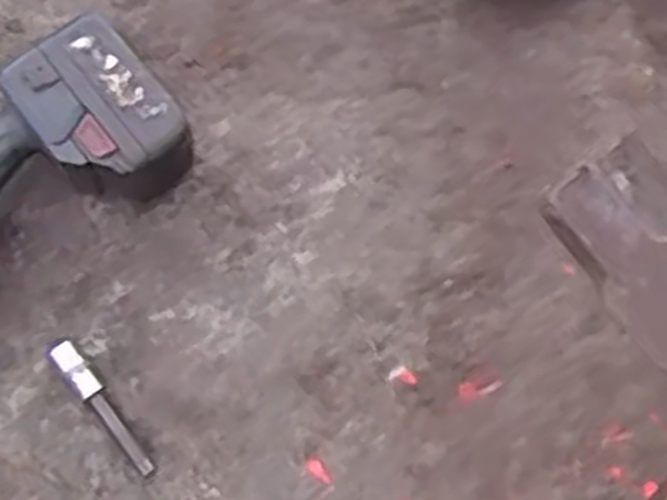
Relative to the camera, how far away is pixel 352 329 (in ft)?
2.374

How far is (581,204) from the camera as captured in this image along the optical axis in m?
0.438

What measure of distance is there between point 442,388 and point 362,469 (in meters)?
0.075

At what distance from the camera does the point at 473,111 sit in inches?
30.71

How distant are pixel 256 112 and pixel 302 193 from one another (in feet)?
0.230

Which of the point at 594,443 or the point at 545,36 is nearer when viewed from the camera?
the point at 594,443

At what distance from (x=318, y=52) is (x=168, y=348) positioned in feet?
0.803

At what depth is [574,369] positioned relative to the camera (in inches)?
28.41

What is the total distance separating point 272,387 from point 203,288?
0.082 metres

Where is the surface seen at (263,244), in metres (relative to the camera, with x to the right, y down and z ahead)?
(-0.048, -0.003, 0.740)

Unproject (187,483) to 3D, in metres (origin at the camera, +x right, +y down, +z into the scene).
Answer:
(-0.093, 0.148, 0.684)

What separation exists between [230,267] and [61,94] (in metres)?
0.161

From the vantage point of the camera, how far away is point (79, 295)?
2.354 ft

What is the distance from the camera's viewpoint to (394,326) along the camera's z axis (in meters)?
0.726

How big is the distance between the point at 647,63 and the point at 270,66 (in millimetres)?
276

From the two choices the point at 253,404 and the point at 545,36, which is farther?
the point at 545,36

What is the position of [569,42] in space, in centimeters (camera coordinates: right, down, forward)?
(17.3, -15.2, 79.5)

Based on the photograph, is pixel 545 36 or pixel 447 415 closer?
pixel 447 415

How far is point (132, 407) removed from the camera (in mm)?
696

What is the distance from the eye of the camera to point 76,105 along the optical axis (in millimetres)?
686

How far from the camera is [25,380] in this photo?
70.0cm
